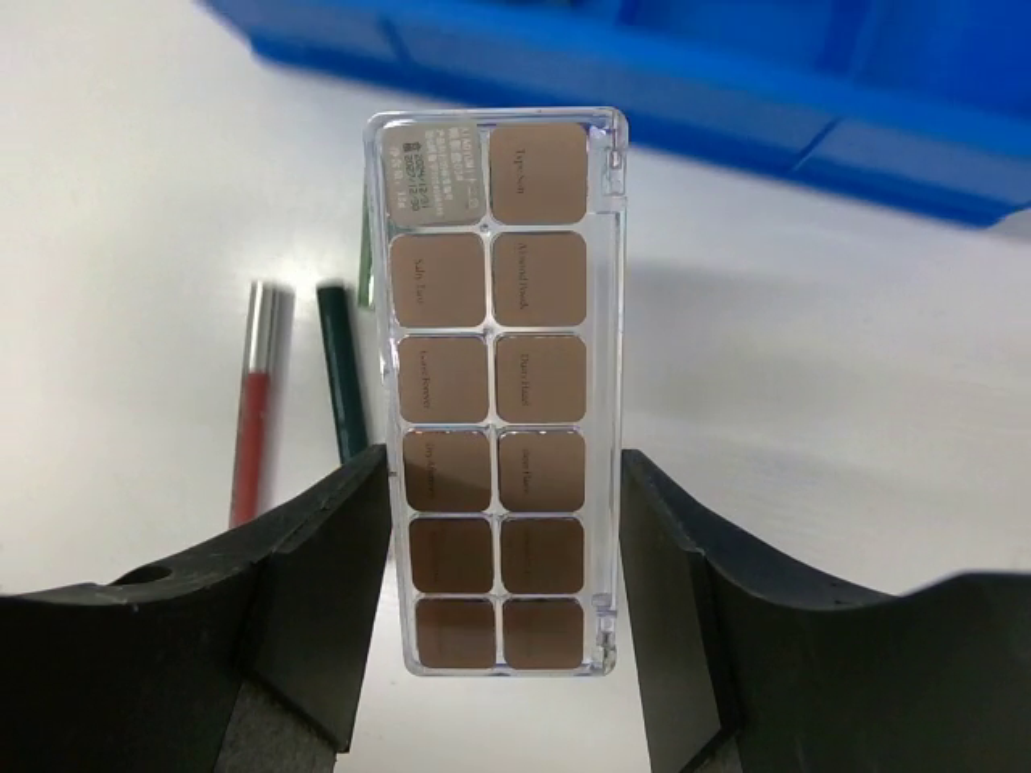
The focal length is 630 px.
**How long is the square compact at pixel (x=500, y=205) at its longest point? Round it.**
12 centimetres.

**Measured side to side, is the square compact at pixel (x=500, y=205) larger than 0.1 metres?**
No.

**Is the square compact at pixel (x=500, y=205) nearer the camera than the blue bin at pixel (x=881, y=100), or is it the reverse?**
The square compact.

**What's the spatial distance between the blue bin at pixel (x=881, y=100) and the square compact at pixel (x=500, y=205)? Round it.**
13 centimetres.

